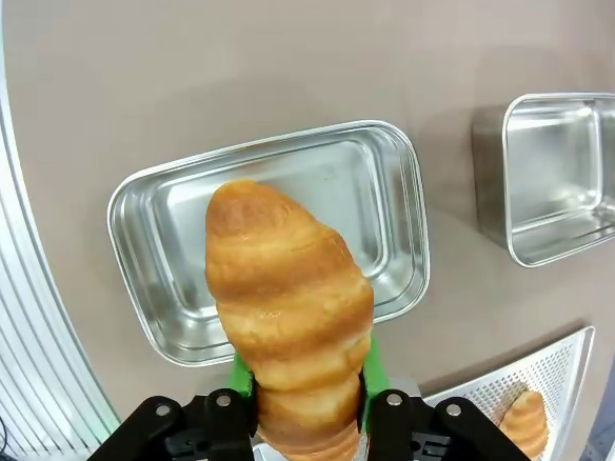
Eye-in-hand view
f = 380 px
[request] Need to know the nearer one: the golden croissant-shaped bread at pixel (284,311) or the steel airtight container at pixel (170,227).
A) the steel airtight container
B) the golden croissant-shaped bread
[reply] B)
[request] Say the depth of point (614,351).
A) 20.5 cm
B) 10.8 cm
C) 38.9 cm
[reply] C)
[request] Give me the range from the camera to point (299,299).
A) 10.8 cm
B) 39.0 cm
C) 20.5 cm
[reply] A)
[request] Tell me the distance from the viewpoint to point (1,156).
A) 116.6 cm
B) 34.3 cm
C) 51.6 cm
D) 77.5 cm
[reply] B)
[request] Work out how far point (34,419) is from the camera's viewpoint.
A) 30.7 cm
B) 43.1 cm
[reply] B)
